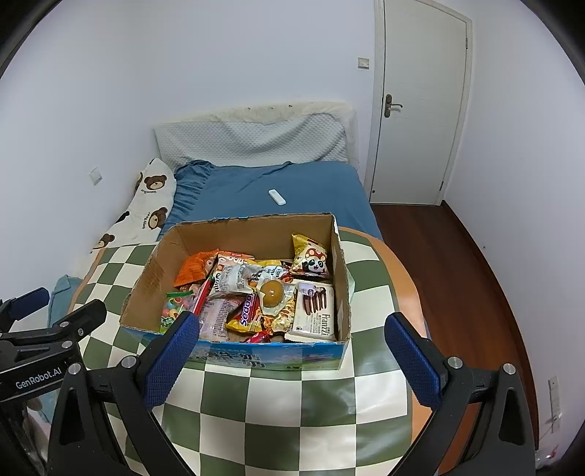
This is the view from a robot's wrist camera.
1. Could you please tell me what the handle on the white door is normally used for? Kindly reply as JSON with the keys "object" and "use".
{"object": "door handle", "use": "opening and closing the door"}
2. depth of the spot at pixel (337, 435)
22.7 centimeters
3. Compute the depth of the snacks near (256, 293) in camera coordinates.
36.7 centimeters
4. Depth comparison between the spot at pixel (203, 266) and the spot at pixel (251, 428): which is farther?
The spot at pixel (203, 266)
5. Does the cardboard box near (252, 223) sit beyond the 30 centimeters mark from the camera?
Yes
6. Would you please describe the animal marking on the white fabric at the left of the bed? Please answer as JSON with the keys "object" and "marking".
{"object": "white fabric", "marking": "brown bear faces"}
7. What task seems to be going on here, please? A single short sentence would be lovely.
The robot seems to be picking up or packing items in an open box on the table.
